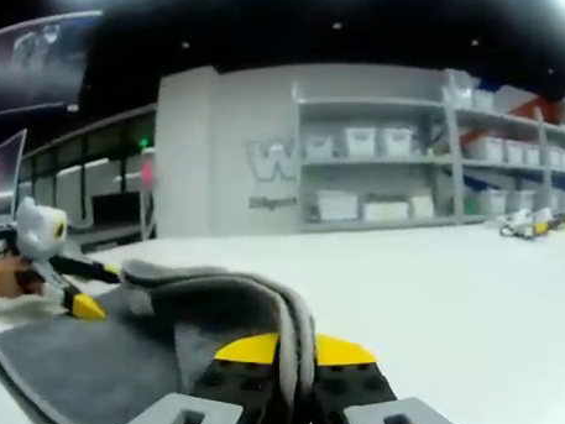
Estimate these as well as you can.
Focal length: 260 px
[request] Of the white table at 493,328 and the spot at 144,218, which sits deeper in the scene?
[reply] spot at 144,218
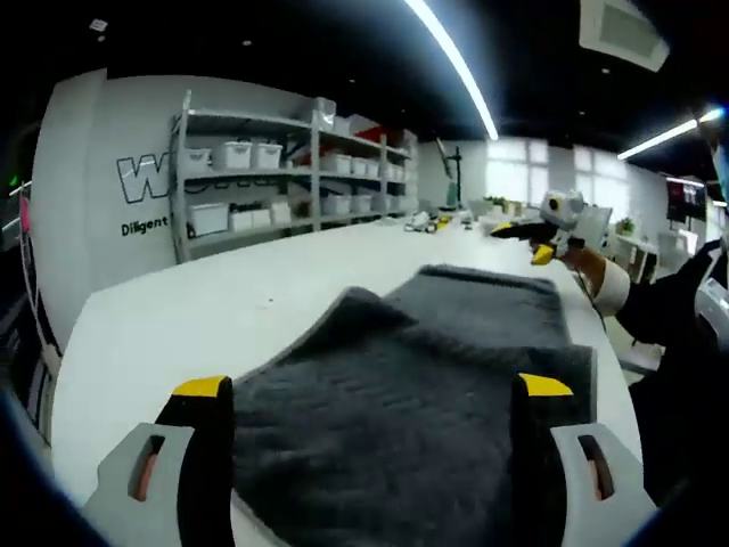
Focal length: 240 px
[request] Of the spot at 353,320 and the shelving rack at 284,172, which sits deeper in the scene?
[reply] shelving rack at 284,172
